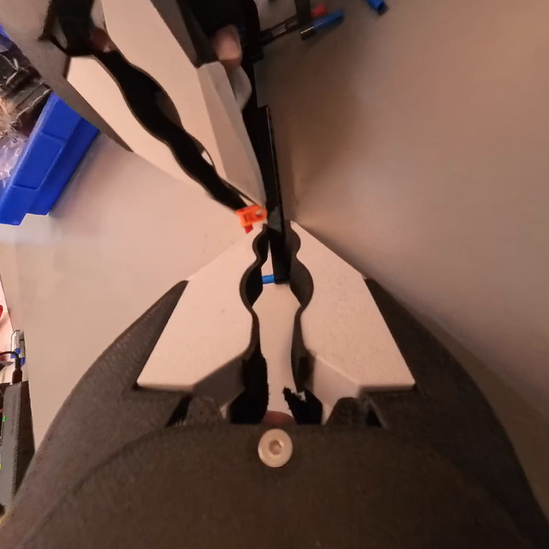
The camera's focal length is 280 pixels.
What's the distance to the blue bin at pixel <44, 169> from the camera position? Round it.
12 inches

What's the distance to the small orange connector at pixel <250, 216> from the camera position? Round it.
6 inches

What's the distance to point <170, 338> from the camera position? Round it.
3 inches

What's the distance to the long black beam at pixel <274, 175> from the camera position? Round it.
6 inches

